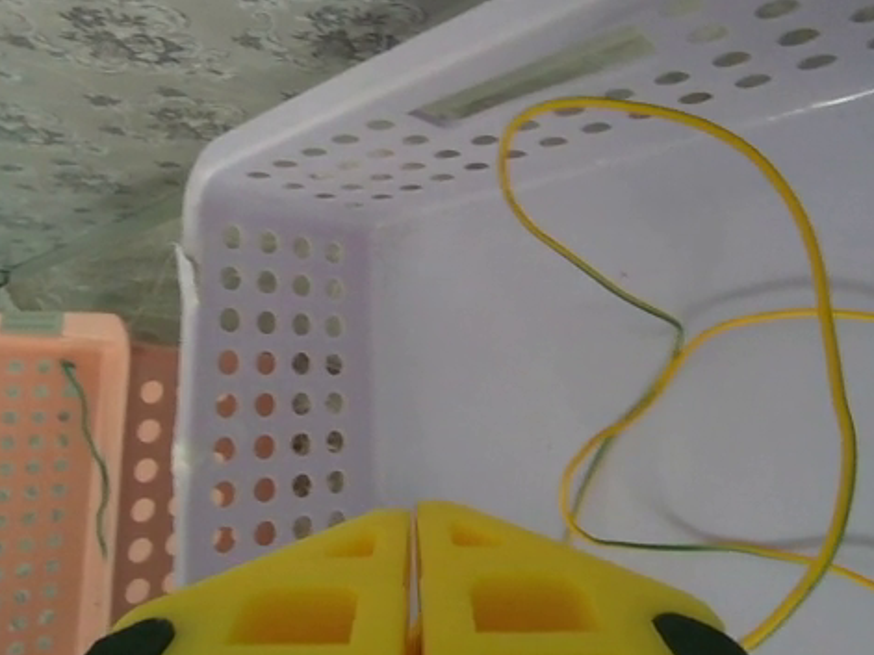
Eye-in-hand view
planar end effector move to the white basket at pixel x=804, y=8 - right by 84 millimeters, up by 56 millimeters
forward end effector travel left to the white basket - 91 millimeters
